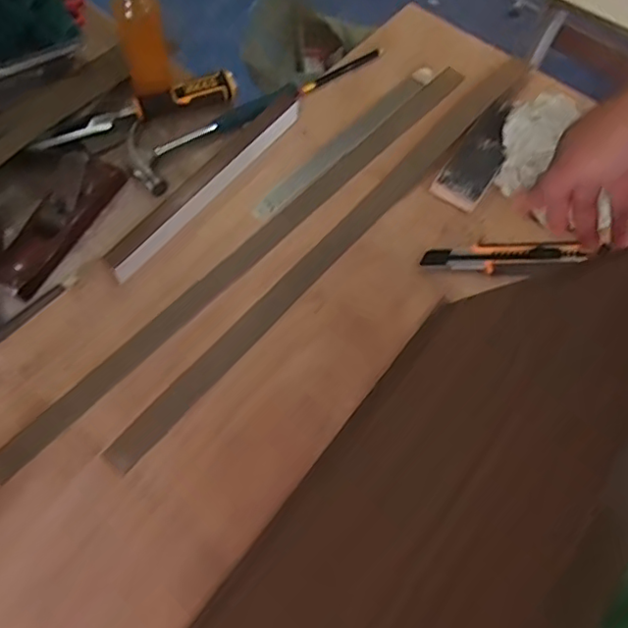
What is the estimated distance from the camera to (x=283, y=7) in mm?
1107

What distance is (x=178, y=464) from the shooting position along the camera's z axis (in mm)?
567

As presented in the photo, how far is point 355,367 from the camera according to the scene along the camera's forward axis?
0.613m

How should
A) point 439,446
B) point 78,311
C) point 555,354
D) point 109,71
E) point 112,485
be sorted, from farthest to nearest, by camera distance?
point 109,71 > point 78,311 > point 112,485 > point 439,446 > point 555,354

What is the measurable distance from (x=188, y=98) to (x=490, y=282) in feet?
1.462

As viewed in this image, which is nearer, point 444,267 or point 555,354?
point 555,354

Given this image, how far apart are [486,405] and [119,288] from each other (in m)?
0.396

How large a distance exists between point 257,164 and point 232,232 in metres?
0.097

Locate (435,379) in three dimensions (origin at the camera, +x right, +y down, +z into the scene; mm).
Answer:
(102, 55, 503)

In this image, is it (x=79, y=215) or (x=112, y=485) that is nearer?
(x=112, y=485)

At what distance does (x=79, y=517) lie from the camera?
0.537m

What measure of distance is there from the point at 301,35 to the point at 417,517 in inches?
37.80

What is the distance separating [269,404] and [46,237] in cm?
30.9

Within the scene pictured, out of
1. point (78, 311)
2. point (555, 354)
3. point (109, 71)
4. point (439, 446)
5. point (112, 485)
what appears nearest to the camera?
point (555, 354)

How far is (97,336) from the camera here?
2.063 feet

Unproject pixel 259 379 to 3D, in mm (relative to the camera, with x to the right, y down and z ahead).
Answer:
(-55, 66, 601)

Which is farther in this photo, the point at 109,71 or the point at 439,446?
the point at 109,71

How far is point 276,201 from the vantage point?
0.715 m

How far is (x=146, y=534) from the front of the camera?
54.0cm

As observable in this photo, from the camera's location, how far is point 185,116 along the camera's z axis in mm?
779

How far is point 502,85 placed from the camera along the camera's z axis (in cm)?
78.9

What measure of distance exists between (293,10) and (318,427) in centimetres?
84.5

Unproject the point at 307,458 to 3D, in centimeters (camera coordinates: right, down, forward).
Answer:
(-0.6, 14.3, 58.9)
